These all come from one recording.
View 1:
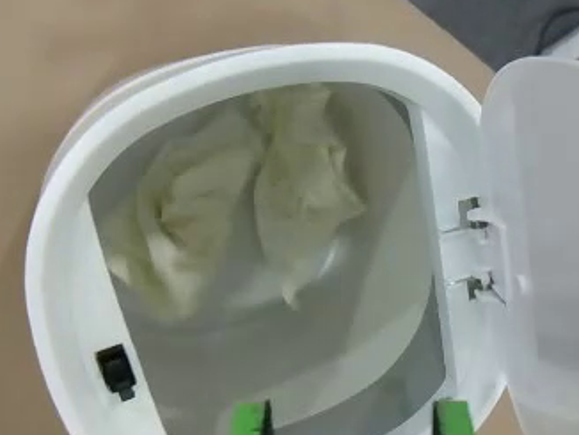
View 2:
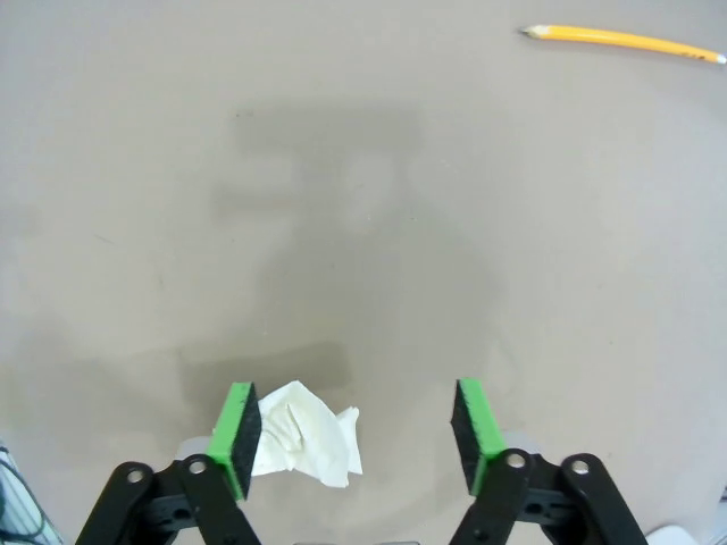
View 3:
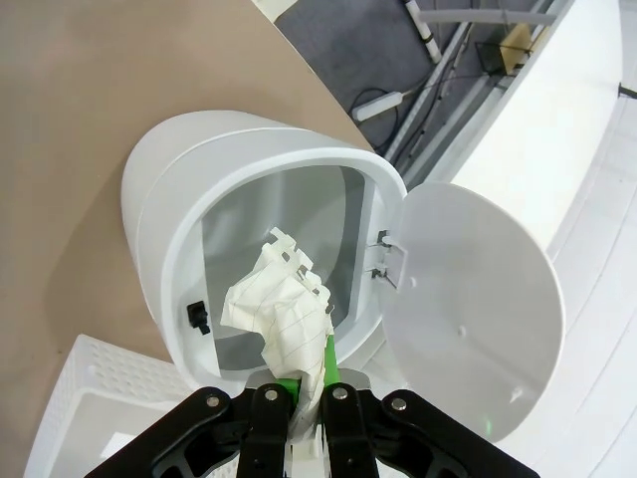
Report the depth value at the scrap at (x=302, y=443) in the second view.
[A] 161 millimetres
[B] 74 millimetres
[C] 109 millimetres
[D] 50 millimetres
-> A
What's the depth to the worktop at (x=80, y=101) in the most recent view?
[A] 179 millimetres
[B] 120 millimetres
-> A
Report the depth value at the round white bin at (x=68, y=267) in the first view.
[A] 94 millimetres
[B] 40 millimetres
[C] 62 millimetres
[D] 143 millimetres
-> D
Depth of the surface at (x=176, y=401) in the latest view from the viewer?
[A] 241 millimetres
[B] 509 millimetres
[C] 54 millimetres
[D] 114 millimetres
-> A
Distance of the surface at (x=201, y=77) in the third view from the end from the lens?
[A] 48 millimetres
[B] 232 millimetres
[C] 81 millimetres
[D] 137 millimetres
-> D
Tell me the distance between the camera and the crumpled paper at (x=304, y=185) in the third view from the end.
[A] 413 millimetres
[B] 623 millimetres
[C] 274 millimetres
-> C
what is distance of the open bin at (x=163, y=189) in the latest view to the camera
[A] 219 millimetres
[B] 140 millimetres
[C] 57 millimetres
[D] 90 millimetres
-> B
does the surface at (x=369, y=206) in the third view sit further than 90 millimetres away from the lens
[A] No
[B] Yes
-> B
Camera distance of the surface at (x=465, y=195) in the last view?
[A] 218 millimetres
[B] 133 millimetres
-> B
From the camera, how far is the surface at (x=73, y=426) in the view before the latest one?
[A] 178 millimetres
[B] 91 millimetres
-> A
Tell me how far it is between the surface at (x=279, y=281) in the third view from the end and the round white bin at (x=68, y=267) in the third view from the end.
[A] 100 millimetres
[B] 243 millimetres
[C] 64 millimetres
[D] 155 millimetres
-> D
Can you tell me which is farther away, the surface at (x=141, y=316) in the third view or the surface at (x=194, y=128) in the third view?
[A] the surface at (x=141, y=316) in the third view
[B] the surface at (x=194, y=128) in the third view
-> A
